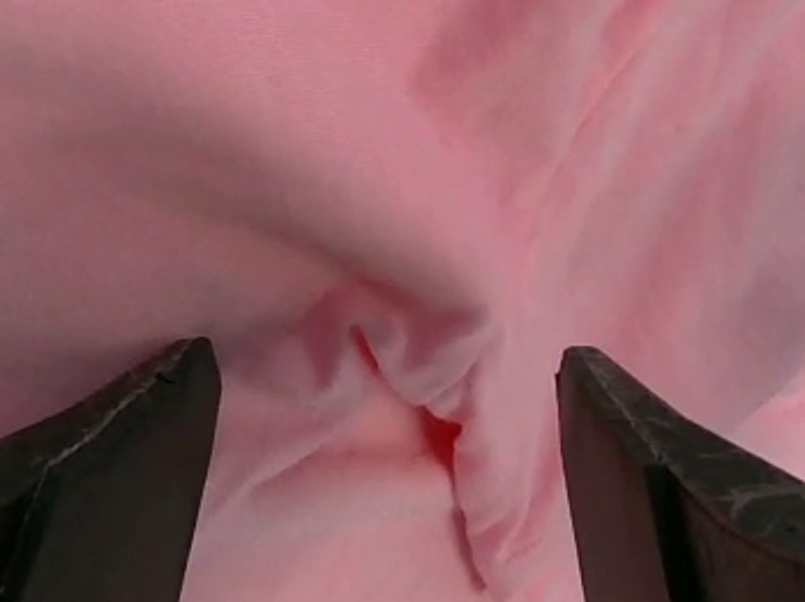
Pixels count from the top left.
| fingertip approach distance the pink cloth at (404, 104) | 0.042 metres |
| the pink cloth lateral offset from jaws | right: 0.003 metres |
